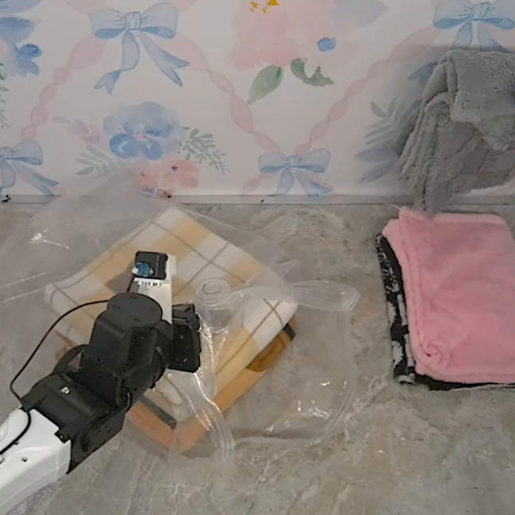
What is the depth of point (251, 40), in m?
1.005
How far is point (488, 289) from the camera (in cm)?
102.0
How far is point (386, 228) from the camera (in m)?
1.114
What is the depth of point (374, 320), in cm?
105.8
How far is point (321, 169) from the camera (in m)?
1.232
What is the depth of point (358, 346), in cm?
102.2
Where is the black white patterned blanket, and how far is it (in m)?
(390, 268), 1.085 m
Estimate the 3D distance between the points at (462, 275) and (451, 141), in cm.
23.5
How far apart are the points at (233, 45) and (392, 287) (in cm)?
50.5
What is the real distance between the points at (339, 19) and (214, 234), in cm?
40.7
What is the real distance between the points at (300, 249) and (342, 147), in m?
0.221
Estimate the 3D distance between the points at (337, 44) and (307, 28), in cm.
6.1
